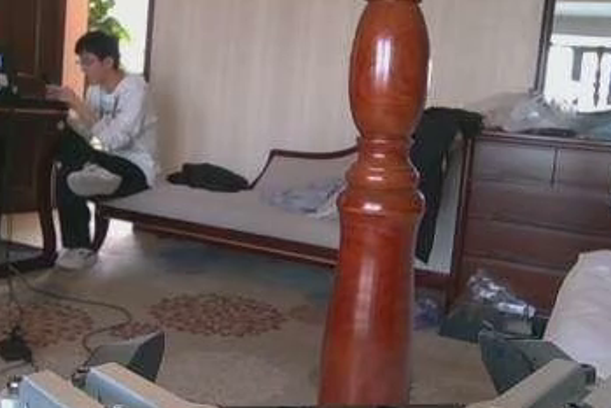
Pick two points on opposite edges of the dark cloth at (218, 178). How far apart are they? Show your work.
Actual span ≈ 42.4 cm
Edges: (179, 171), (247, 184)
Span in the image = √((247 - 179)² + (184 - 171)²) = 69 px
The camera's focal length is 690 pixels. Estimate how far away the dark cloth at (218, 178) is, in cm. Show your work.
Distance from the camera = focal length × actual span / span in the image = 690 × 42.4 / 69 = 424.0 cm
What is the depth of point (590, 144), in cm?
294.9
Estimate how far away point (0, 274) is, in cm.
316.9
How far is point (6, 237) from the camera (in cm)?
353.5
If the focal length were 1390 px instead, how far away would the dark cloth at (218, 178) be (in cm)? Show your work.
Distance from the camera = focal length × actual span / span in the image = 1390 × 42.4 / 69 = 854.1 cm
